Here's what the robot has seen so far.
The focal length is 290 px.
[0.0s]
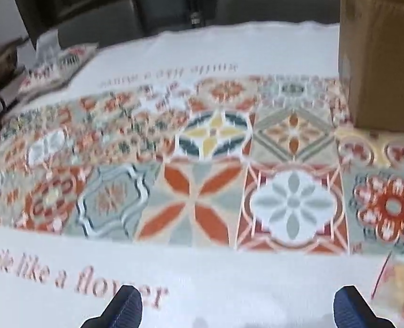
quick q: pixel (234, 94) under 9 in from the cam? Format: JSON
{"estimate": false}
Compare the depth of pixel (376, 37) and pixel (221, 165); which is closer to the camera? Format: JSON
{"estimate": "pixel (376, 37)"}
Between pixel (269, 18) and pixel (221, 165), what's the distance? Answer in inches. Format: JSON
{"estimate_in": 20.6}
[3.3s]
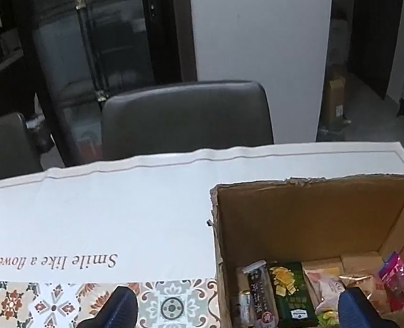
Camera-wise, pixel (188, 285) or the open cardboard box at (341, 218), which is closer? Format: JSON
{"estimate": "open cardboard box at (341, 218)"}
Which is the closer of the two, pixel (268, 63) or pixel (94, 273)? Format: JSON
{"estimate": "pixel (94, 273)"}
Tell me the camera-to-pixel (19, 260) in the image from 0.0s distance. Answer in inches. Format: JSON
{"estimate_in": 10.3}
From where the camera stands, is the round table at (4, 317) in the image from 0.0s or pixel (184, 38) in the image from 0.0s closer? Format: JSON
{"estimate": "round table at (4, 317) in the image from 0.0s"}
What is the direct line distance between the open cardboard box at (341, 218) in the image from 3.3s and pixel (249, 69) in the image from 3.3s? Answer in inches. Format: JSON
{"estimate_in": 42.6}
